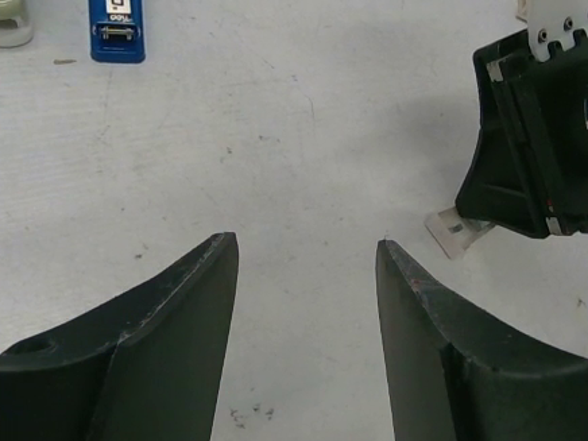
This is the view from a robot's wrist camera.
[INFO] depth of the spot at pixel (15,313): 266 mm
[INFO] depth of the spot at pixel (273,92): 355 mm
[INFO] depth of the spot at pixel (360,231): 334 mm
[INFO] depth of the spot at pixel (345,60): 384 mm
